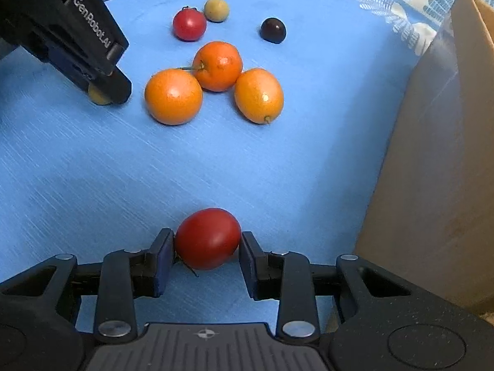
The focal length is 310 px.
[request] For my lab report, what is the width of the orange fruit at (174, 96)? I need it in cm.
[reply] 3.9 centimetres
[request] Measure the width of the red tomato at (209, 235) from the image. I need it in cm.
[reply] 3.0 centimetres
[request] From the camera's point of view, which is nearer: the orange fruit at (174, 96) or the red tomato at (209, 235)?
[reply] the red tomato
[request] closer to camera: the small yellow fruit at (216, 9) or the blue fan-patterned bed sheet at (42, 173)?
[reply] the blue fan-patterned bed sheet
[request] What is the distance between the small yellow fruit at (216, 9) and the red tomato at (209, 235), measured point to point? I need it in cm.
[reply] 24.5 centimetres
